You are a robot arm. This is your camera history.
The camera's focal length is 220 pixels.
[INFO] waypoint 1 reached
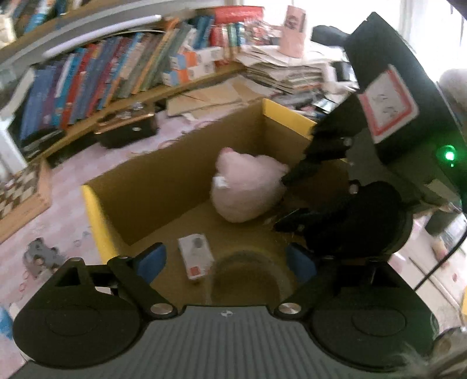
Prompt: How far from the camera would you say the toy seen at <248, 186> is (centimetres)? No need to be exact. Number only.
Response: 22

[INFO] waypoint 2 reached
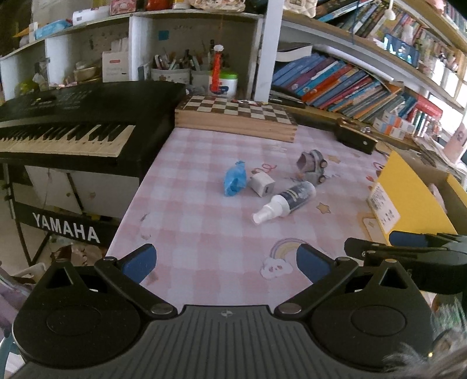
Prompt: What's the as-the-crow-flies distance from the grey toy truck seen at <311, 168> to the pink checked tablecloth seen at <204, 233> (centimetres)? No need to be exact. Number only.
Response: 21

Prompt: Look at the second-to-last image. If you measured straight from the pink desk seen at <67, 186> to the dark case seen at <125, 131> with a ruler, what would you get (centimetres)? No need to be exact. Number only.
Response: 16

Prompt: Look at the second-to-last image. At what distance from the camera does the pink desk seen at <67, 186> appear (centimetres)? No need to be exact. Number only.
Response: 35

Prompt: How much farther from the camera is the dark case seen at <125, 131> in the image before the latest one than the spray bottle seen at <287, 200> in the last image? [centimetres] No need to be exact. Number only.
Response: 11

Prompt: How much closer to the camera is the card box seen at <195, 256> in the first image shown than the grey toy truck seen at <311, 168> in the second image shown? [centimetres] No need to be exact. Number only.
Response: 11

